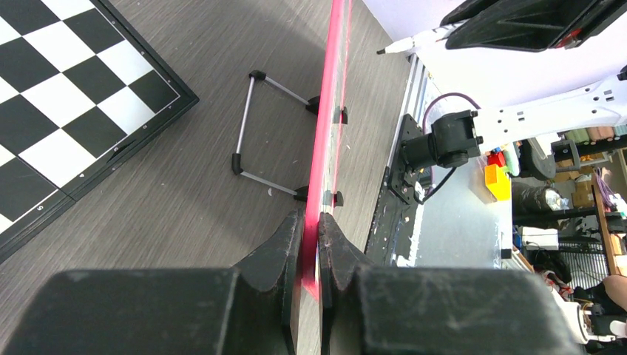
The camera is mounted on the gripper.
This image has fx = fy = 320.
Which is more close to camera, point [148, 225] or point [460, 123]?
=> point [148, 225]
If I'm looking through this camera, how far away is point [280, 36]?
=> 48.7 cm
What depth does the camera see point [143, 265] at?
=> 29.6 cm
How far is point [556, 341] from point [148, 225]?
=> 33.3 cm
